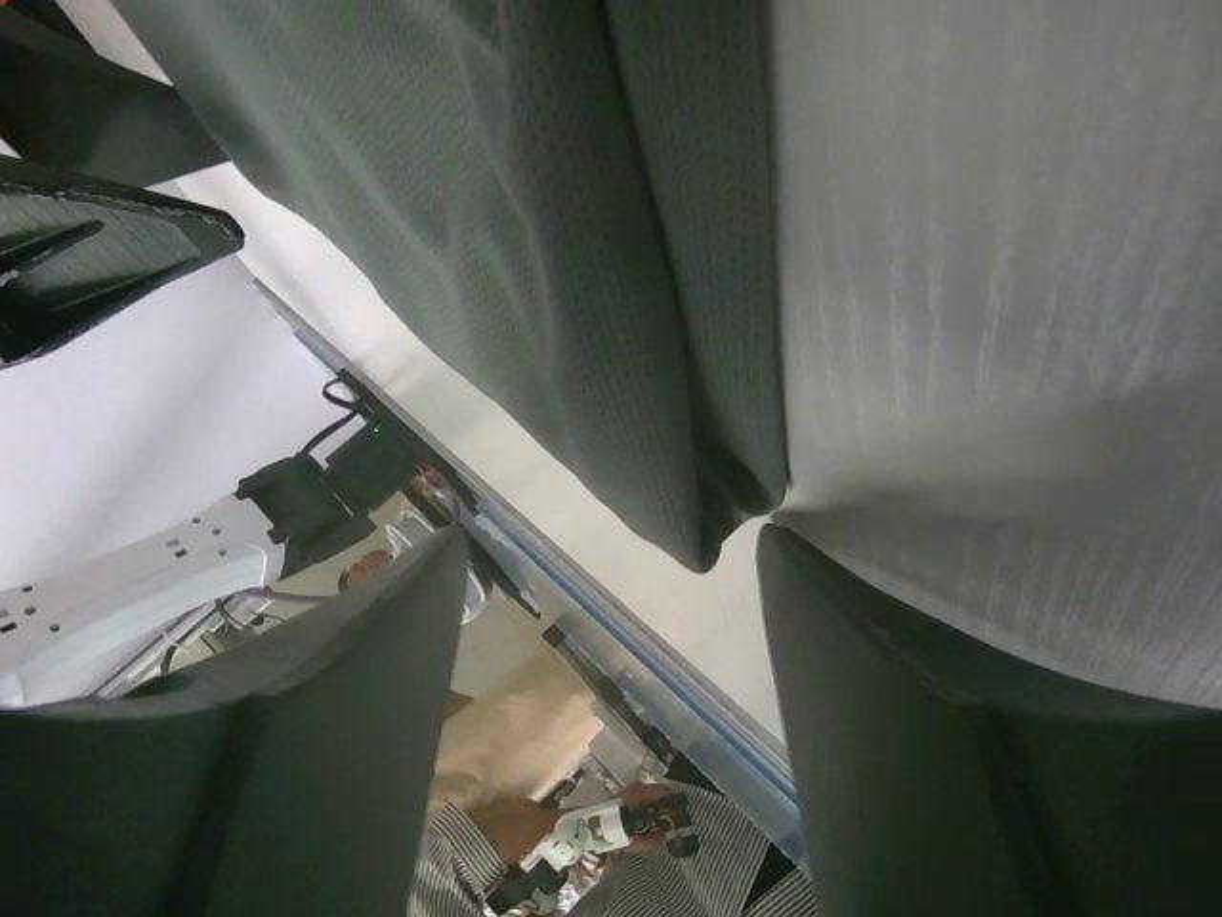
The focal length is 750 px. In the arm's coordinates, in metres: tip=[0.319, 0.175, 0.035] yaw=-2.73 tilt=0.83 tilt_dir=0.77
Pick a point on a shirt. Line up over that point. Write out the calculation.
Shirt: at (495, 211)
Going straight down, the gripper lands at: (713, 455)
Gap right in the picture ≈ -0.037 m
Gap up in the picture ≈ 0.059 m
Picture right, in the arm's axes = (cos(yaw), sin(yaw)) = (cos(-2.73), sin(-2.73)) = (-0.916, -0.400)
Picture up, in the arm's axes = (-sin(yaw), cos(yaw)) = (0.400, -0.916)
Move = gap right × picture right + gap up × picture up = -0.037 × (-0.916, -0.400) + 0.059 × (0.400, -0.916) = (0.057, -0.039) m
Goal = tip + move = (0.319, 0.175) + (0.057, -0.039) = (0.376, 0.136) m
Length of the move = √(0.057² + (-0.039)²) = 0.069 m
Lined up before the move (within 0.02 m)? 0.069 ≥ 0.02, so no
